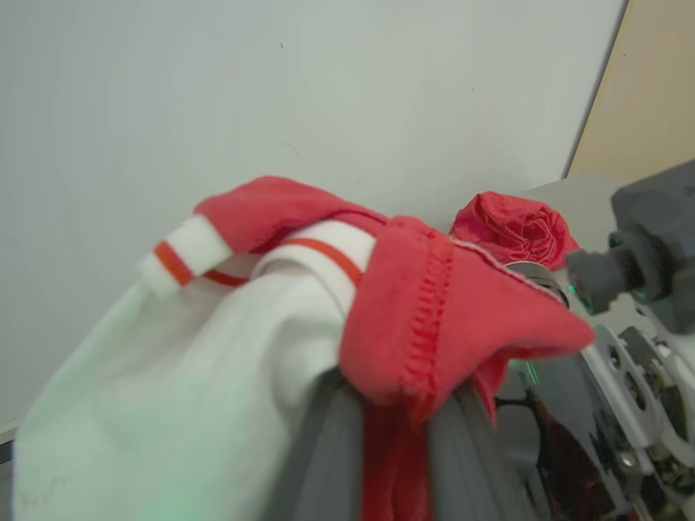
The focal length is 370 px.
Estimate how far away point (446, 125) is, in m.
0.946
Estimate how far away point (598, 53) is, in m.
1.246
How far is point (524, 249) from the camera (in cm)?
53.5
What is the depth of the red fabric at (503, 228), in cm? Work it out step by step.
True size ~ 18.7 cm
Opposite edges: (455, 218), (577, 244)
Size in the image = sqrt((577 - 455)**2 + (244 - 218)**2) = 125 px
Depth = focal length * true size / size in the image = 370 * 18.7 / 125 = 55.4 cm
